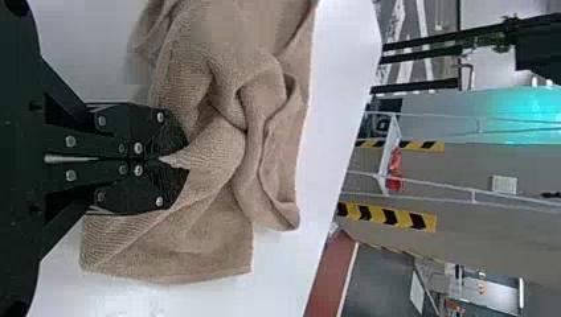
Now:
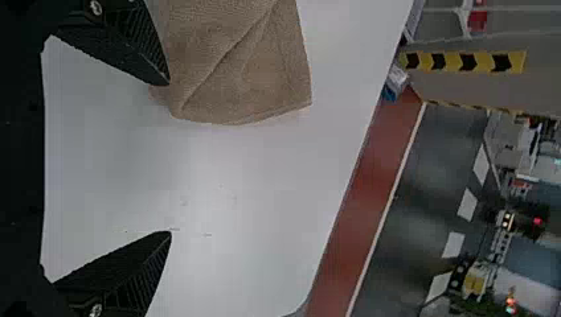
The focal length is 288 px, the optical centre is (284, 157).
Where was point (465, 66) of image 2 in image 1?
[388, 221]
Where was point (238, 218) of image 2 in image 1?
out of view
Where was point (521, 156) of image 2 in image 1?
[450, 280]
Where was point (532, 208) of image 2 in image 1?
out of view
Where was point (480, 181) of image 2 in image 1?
[418, 309]
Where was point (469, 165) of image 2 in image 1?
[405, 294]
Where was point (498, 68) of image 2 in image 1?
[415, 226]
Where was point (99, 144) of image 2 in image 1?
out of view
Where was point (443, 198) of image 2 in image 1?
out of view
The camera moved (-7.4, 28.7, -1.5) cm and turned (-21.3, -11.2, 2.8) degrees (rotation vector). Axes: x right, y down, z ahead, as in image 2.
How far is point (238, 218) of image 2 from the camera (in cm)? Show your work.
In image 1: out of view, so can't triangulate
Depth by eye: about 35.8 cm
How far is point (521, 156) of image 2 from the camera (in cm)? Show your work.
In image 1: (450, 280)
Lens distortion: small
Without the rotation = (450, 280) rotated by (21.3, 11.2, -2.8) degrees = (521, 165)
Parallax in y = 165 - 156 = 9 px, too small to triangulate
Depth by eye: about 727.7 cm
